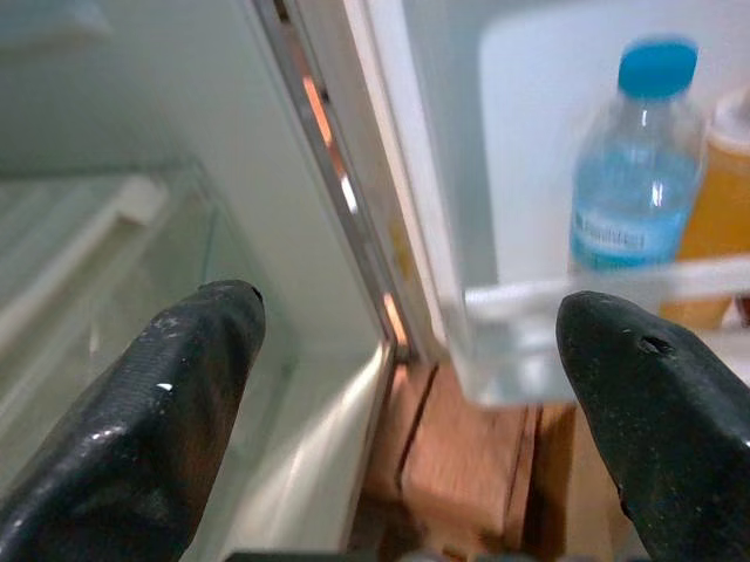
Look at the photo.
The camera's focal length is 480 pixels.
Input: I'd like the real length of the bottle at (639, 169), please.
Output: 0.123 m
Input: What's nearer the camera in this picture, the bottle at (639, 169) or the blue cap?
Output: the blue cap
